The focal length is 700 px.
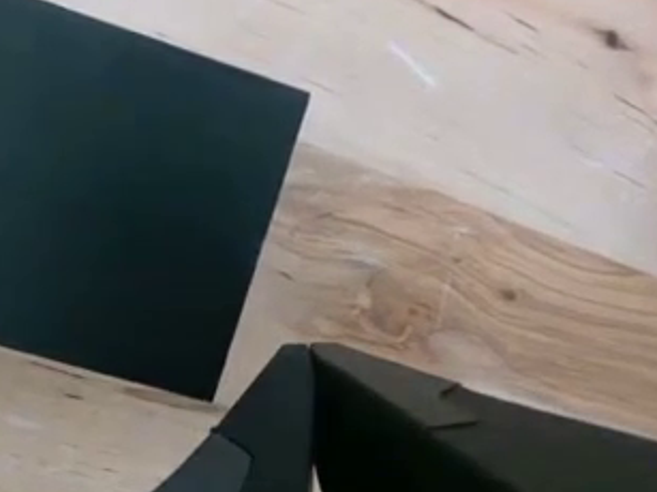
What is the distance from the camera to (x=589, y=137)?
17.5 centimetres

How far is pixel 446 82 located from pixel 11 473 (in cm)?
13.3

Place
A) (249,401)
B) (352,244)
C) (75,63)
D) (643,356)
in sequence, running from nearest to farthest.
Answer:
(249,401)
(75,63)
(352,244)
(643,356)

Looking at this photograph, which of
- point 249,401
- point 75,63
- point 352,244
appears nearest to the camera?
point 249,401

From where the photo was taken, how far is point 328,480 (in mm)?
91

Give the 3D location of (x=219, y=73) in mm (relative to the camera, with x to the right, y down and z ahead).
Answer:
(-24, -37, 150)

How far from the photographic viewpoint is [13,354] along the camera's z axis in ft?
0.478

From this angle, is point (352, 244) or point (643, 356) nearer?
point (352, 244)

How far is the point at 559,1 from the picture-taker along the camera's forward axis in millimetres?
170

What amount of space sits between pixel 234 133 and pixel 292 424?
8.9 centimetres

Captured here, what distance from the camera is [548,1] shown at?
6.67 inches

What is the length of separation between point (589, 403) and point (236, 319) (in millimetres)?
91

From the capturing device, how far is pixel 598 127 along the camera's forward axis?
17.5 centimetres

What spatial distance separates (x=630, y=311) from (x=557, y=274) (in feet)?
0.071

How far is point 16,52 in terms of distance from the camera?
13.9 cm

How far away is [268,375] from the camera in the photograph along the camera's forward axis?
3.59 inches

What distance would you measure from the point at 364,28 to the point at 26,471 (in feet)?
0.411

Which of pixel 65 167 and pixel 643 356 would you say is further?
pixel 643 356

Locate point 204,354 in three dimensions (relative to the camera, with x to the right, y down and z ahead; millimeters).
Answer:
(-28, 24, 153)

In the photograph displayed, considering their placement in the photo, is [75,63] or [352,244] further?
[352,244]

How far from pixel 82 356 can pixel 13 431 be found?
23 millimetres

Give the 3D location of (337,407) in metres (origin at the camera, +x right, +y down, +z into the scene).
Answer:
(0.001, 0.020, 0.087)

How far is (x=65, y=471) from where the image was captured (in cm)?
15.0
